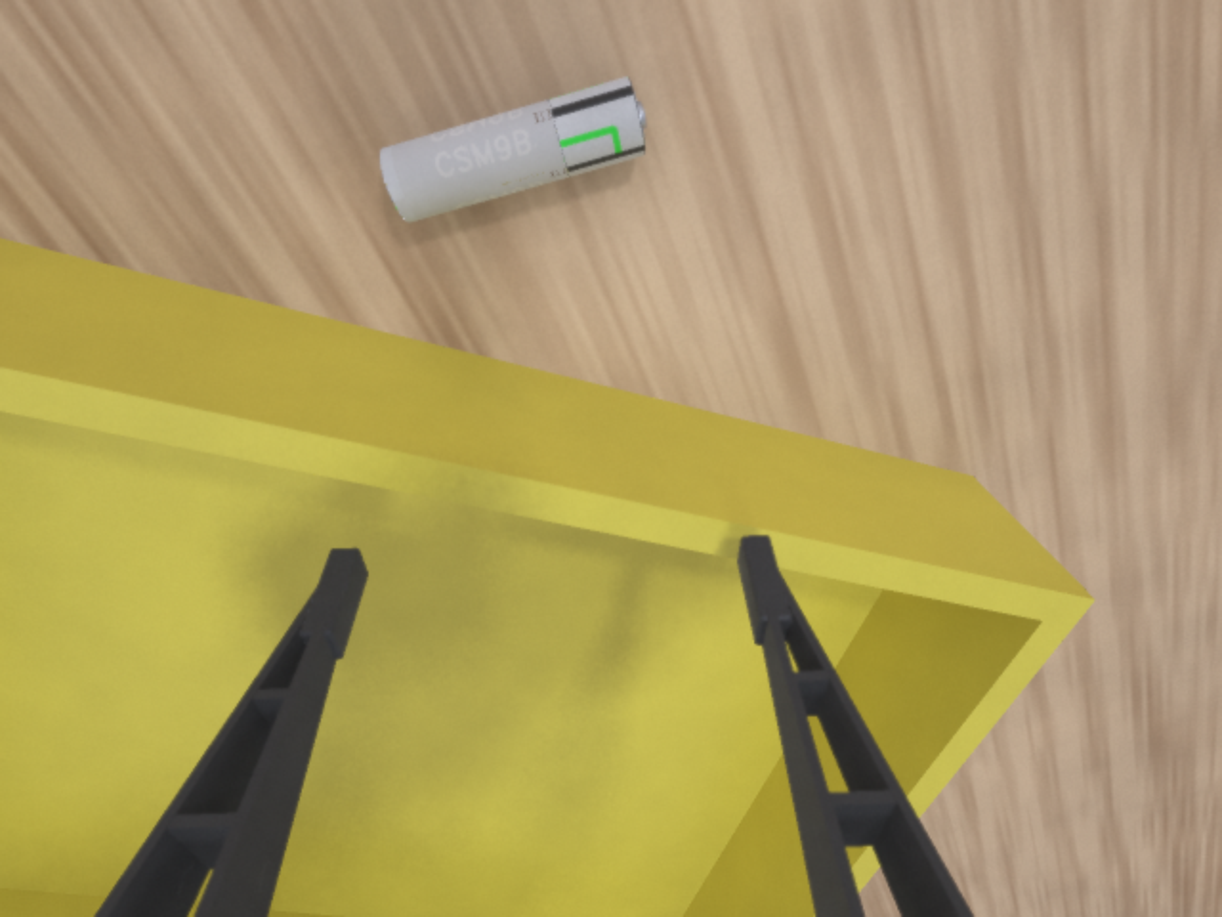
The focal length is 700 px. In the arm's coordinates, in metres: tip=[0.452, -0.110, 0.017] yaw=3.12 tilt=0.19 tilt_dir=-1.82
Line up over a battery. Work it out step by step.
Battery: at (514, 149)
Going straight down, the gripper lands at: (553, 424)
Offset right in the image ~ -0.003 m
Offset up in the image ~ 0.063 m
Image right, in the arm's axes = (cos(yaw), sin(yaw)) = (cos(3.12), sin(3.12)) = (-1.000, 0.022)
Image up, in the arm's axes = (-sin(yaw), cos(yaw)) = (-0.022, -1.000)
Move = offset right * image right + offset up * image up = -0.003 * (-1.000, 0.022) + 0.063 * (-0.022, -1.000) = (0.002, -0.063) m
Target = tip + move = (0.452, -0.110) + (0.002, -0.063) = (0.454, -0.173) m
Distance to move = sqrt(0.002**2 + (-0.063)**2) = 0.063 m
Lined up before the move (within 0.02 m)? 0.063 >= 0.02, so no
